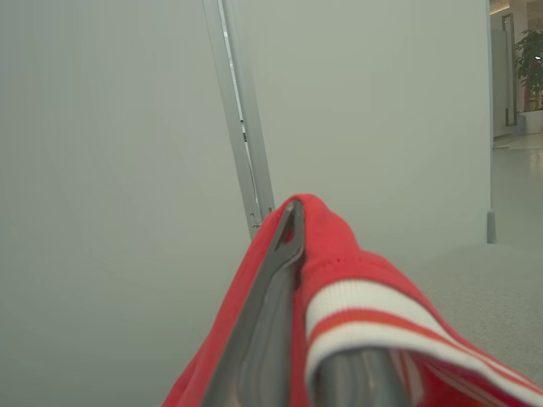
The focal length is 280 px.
1. Give me the depth of the spot at pixel x=353, y=63. Give it in inches. Just the number.
26.4
2. How far away does the spot at pixel x=136, y=308 sit from the point where this was shot (inches)? Just the number.
23.3
3. How much farther from the camera is the spot at pixel x=172, y=317 than the spot at pixel x=35, y=52 (inches)? Just the number.
6.0
4. What is the distance between the spot at pixel x=107, y=352 and the spot at pixel x=35, y=52, measured point to point (inches)? Just the number.
22.4
5. Guess how far the spot at pixel x=203, y=168 is from the lens. Give it in inches. Just the number.
23.9
6. How far is the spot at pixel x=195, y=181 from me, looking through this camera (inches)? Just the number.
23.8
